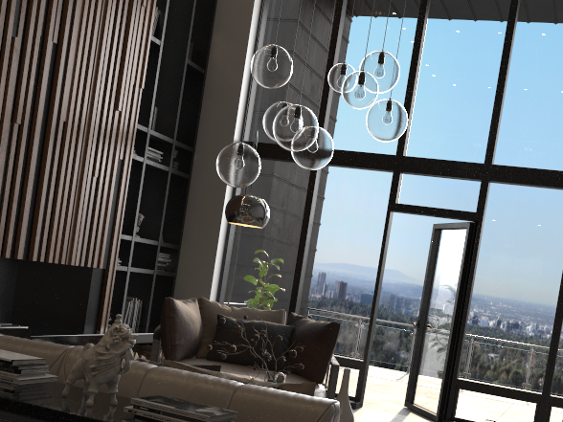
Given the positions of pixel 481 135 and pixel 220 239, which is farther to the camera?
pixel 220 239

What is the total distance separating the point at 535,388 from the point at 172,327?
359cm

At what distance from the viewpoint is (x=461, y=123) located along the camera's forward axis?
8264 millimetres

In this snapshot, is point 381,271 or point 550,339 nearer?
point 550,339

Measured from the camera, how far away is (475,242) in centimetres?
797

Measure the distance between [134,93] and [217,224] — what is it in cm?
185

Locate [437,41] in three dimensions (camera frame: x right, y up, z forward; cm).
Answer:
(152, 163, 846)

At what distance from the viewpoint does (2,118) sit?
19.3 ft

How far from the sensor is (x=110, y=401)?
259 centimetres

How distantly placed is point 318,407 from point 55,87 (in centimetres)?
450

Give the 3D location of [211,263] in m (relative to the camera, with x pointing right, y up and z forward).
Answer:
(-0.73, -0.55, 8.71)

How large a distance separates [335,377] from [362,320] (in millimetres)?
1954

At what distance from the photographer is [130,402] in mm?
2403

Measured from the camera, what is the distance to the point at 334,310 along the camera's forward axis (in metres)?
8.46

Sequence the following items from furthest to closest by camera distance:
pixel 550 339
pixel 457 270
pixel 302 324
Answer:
pixel 457 270 > pixel 550 339 > pixel 302 324

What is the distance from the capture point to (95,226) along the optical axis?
23.1 ft

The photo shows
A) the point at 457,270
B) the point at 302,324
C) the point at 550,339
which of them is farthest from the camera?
the point at 457,270

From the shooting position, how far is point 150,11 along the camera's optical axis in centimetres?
756

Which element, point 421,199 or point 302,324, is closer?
point 302,324

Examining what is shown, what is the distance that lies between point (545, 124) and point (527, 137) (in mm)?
194

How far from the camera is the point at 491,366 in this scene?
309 inches

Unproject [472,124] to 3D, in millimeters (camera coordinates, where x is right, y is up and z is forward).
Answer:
(1836, 814, 8227)

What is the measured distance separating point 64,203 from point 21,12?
4.73 feet
